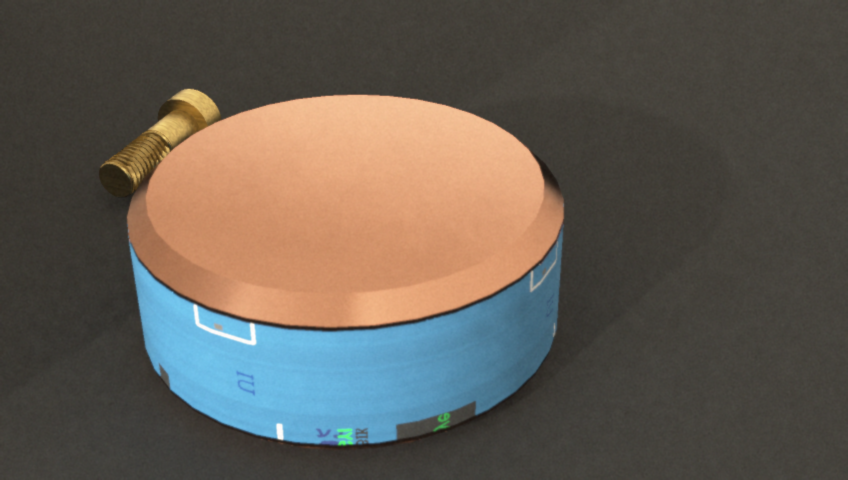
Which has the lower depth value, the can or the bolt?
can
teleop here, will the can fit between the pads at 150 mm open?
yes
